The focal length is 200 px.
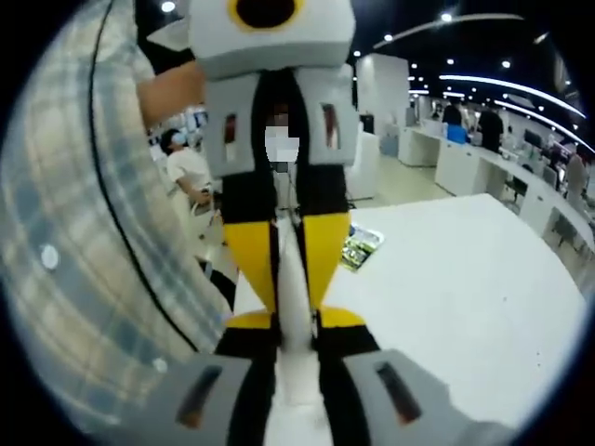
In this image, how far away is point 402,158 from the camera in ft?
10.568

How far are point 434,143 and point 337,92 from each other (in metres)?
3.925

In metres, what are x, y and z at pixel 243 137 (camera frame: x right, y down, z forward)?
(-0.025, -0.038, 0.080)

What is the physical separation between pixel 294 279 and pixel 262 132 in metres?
0.070

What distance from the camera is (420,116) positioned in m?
3.586

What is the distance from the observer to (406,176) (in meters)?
2.701

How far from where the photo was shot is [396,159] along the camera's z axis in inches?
138.56

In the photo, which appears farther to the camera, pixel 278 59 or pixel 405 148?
pixel 405 148

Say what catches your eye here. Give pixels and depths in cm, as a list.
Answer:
- white skincare tube (290, 279): 7.4 cm
- green booklet (360, 246): 46.1 cm
- table (446, 288): 31.0 cm

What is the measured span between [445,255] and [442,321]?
0.660 feet

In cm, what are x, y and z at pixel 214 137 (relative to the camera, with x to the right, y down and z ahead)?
(-4.0, -4.0, 8.0)

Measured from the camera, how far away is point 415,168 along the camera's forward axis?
2.983 metres

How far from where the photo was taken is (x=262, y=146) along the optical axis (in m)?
0.088

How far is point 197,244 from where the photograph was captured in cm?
181.6

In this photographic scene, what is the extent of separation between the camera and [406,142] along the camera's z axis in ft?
9.669

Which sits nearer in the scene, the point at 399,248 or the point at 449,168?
the point at 399,248

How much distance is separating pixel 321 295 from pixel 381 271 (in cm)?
35.8
